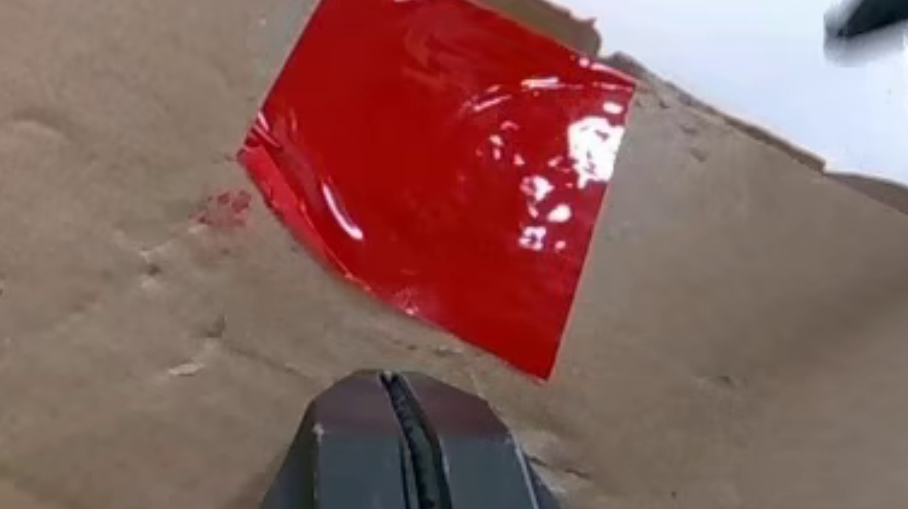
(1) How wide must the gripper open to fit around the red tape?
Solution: about 4.5 cm
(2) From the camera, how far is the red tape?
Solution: about 12.2 cm
